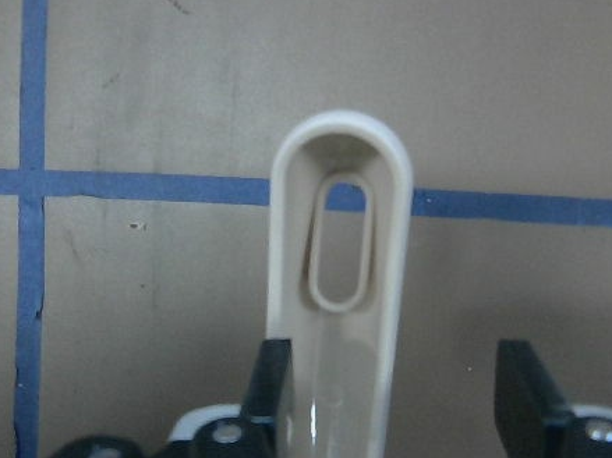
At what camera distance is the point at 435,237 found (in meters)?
0.227

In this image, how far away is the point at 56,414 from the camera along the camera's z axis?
9.78 inches

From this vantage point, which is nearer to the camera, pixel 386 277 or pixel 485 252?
pixel 386 277

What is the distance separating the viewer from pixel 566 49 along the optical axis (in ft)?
0.724

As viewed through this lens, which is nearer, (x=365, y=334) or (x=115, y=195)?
(x=365, y=334)

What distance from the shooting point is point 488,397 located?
0.734ft

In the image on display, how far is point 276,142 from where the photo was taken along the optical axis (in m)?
0.235

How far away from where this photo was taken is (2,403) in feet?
0.825

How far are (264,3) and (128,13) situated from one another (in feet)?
0.168

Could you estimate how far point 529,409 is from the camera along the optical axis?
11.8cm

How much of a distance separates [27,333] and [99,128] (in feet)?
0.269

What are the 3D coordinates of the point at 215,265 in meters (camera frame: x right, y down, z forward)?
(-0.033, 0.013, 0.239)

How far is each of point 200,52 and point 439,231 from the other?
0.360 ft

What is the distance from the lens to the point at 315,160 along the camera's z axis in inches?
6.74

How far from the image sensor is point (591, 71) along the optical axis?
0.720 ft

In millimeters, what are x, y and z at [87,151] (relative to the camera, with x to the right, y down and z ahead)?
(-81, -29, 246)

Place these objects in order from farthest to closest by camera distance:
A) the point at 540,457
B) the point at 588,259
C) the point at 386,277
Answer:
the point at 588,259, the point at 386,277, the point at 540,457

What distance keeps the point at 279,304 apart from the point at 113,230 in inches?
3.73

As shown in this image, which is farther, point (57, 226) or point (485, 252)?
point (57, 226)

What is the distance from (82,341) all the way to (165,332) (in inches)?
1.25

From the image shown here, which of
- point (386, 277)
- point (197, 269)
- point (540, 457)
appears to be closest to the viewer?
point (540, 457)

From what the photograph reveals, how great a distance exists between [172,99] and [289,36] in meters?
0.049

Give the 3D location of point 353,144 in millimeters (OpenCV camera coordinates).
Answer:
(12, -22, 168)
